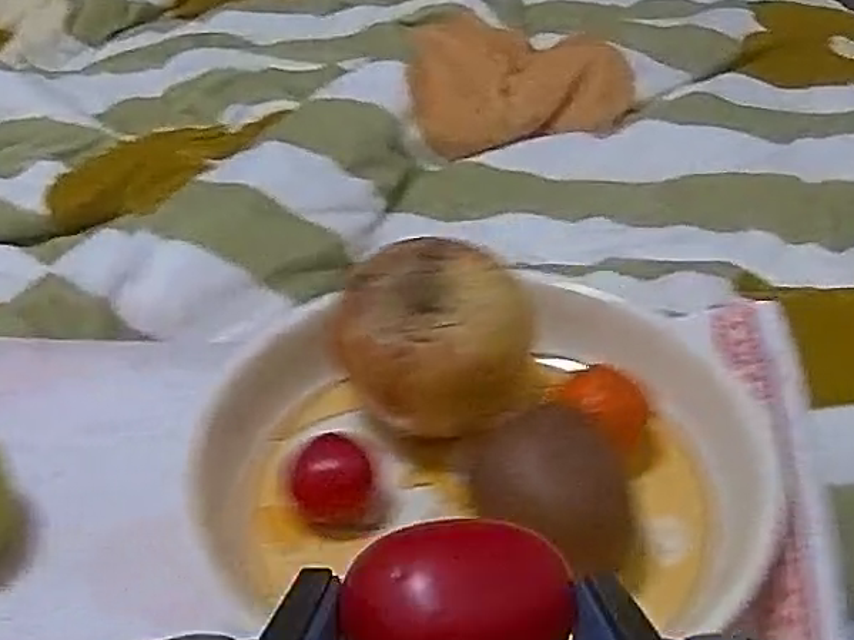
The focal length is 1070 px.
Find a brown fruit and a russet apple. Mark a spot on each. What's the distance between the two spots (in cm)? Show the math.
Brown fruit: pixel (552, 483), depth: about 32.6 cm
Russet apple: pixel (431, 334), depth: about 35.6 cm
Difference in the image plane: about 6.0 cm
Depth difference = 35.6 - 32.6 = 3.0 cm
Distance = sqrt(difference in the image plane^2 + depth difference^2) = sqrt(6.0^2 + 3.0^2) = 6.7 cm
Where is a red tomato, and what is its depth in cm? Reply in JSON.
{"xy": [455, 637], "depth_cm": 13.0}
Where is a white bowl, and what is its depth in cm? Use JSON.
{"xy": [714, 444], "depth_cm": 37.3}
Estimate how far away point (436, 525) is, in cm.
14.2
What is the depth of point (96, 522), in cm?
36.7
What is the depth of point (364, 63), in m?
0.960
